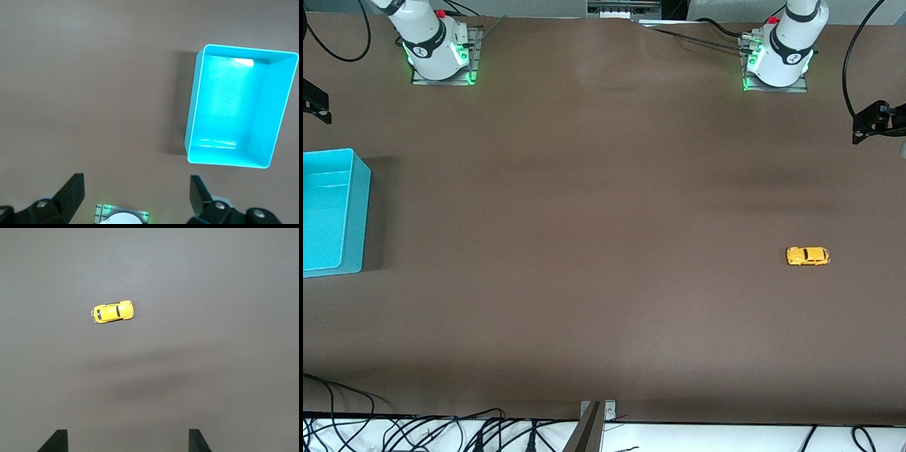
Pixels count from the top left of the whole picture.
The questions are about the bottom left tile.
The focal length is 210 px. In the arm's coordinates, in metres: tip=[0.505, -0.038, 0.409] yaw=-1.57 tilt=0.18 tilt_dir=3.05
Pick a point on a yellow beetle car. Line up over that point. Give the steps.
Yellow beetle car: at (112, 311)
Spot straight below the gripper: (140, 338)
Gap right in the image ≈ -0.069 m
Gap up in the image ≈ 0.075 m
Image right, in the arm's axes = (cos(yaw), sin(yaw)) = (cos(-1.57), sin(-1.57)) = (0.001, -1.000)
Image up, in the arm's axes = (-sin(yaw), cos(yaw)) = (1.000, 0.001)
Move = gap right × image right + gap up × image up = -0.069 × (0.001, -1.000) + 0.075 × (1.000, 0.001) = (0.075, 0.069) m
Target = tip + move = (0.505, -0.038) + (0.075, 0.069) = (0.580, 0.031) m
Length of the move = √(0.075² + 0.069²) = 0.102 m
Lined up before the move (within 0.02 m)? 0.102 ≥ 0.02, so no
